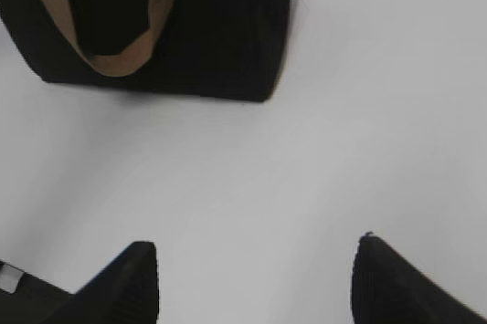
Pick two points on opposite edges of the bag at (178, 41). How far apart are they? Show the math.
True size ~ 26.4 cm
Edge pixels: (14, 41), (287, 41)
Apparent size = 287 - 14 = 273 px
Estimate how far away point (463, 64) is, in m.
0.443
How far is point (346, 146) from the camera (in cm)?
40.9
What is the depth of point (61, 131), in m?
0.441
